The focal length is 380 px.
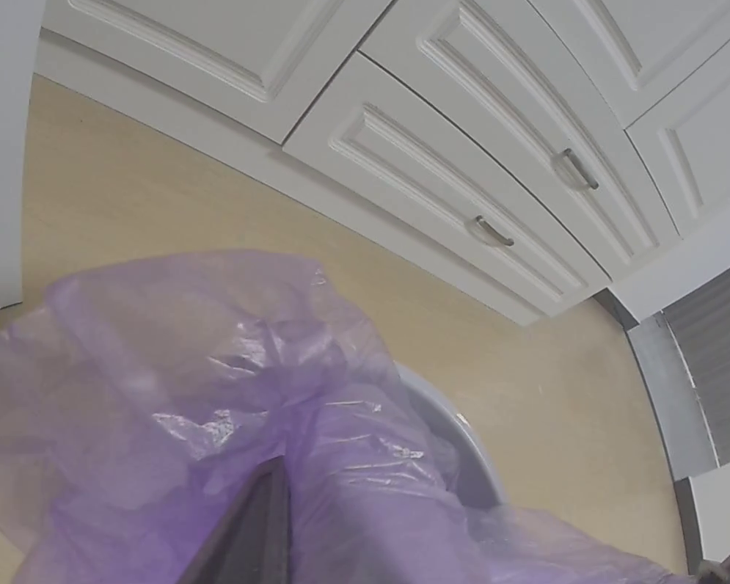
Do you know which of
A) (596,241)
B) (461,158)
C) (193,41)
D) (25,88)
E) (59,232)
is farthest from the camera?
(596,241)

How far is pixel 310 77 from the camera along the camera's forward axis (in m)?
0.443

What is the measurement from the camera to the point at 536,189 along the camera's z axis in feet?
2.025

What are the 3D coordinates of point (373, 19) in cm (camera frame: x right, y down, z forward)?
(2.1, -31.9, 38.9)

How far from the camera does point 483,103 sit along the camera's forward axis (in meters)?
0.488

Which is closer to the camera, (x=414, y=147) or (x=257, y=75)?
(x=257, y=75)

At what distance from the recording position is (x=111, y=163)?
1.337ft

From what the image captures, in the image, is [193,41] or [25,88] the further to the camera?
[193,41]

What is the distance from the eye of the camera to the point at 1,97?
11.7cm

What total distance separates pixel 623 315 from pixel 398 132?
223.2 cm

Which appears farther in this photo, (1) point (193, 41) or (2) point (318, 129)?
(2) point (318, 129)

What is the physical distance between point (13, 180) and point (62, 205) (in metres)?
0.221

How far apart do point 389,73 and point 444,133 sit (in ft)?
0.400

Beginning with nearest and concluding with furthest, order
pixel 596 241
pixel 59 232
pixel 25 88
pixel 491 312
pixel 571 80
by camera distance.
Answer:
pixel 25 88 → pixel 59 232 → pixel 571 80 → pixel 596 241 → pixel 491 312

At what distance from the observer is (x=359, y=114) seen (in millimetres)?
495

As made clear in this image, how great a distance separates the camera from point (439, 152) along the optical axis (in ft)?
1.810

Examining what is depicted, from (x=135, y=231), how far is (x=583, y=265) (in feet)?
2.785

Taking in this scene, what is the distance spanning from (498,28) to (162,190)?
480 mm

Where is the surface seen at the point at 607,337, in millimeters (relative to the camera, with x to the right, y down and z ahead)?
(1193, 230, 1750)

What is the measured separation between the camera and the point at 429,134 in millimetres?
526

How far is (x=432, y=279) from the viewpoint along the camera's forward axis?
2.624ft

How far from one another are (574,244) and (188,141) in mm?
740

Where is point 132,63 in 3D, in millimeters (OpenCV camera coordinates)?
(-296, -304, 388)
